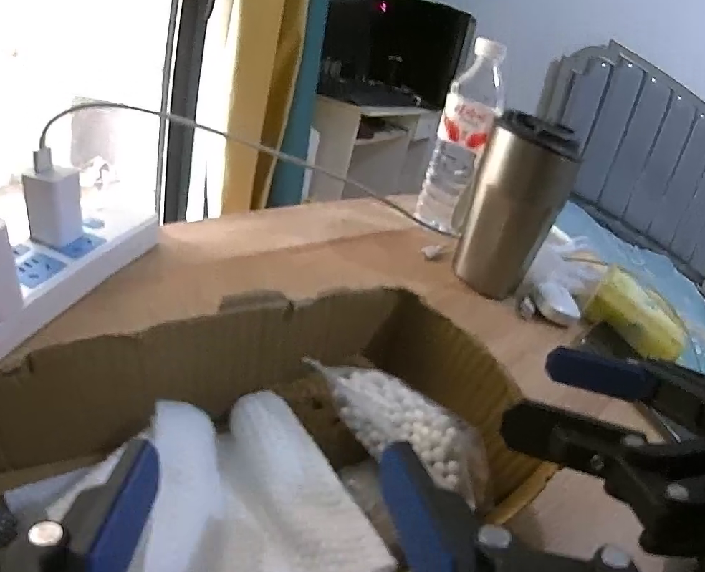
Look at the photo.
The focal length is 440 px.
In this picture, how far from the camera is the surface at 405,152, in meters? 1.659 m.
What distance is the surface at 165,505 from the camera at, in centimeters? 12.7 cm.
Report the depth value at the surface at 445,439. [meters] 0.159 m.
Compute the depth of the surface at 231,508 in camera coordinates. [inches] 5.8 in.
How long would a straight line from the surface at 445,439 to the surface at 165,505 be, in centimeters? 10.6 cm.
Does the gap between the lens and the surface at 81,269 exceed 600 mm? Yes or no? No.
